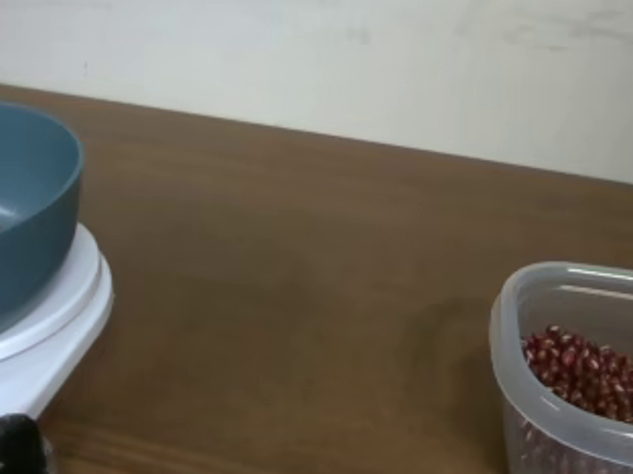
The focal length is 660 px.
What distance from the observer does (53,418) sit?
0.319 metres

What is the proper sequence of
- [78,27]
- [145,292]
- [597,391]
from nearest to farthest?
[597,391], [145,292], [78,27]

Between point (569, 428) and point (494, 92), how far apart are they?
0.402 metres

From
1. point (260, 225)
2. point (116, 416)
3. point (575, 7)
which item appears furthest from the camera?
point (575, 7)

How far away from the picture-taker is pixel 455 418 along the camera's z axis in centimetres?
33.4

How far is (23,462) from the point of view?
0.305ft

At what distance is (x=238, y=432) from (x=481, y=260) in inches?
8.86

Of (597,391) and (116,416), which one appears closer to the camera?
(597,391)

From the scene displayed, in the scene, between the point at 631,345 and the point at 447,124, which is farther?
the point at 447,124

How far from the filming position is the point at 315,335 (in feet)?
1.252

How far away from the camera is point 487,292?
428mm

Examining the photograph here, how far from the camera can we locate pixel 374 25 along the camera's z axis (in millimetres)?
572

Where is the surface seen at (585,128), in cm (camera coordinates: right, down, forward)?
(24.4, -9.8, 57.7)

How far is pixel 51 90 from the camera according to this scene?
672 millimetres

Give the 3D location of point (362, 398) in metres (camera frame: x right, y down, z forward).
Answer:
(0.024, 0.083, 0.341)

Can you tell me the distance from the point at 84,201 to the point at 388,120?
10.98 inches

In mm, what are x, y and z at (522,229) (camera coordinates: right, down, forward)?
(161, -6, 504)

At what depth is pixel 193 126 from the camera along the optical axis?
0.625 m

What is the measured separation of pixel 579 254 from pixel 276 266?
0.225m

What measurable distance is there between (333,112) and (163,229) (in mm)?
228

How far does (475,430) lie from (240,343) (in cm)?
13.4

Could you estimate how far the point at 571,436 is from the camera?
237 mm
